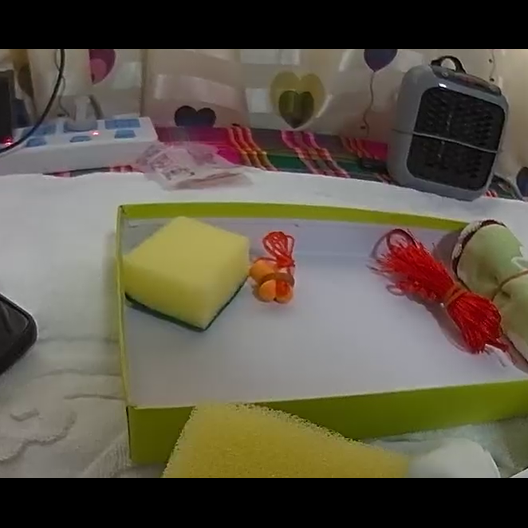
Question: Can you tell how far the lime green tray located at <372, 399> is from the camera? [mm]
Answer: 182 millimetres, roughly.

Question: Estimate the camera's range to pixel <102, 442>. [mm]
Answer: About 183 millimetres.

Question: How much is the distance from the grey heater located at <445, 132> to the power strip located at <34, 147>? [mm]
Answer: It's about 382 millimetres.

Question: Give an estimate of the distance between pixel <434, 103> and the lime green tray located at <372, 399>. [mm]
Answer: It comes to 358 millimetres.

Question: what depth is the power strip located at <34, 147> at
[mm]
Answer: Roughly 403 millimetres.

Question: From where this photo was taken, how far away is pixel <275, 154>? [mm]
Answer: The depth is 512 millimetres.

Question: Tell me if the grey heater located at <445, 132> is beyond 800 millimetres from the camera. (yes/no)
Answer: No.

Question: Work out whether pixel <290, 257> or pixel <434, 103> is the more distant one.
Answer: That's pixel <434, 103>.

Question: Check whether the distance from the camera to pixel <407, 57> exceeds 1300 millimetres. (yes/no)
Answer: No.

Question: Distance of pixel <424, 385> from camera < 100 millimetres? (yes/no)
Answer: No.

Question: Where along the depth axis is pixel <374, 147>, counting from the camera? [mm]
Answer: Maybe 593 millimetres.

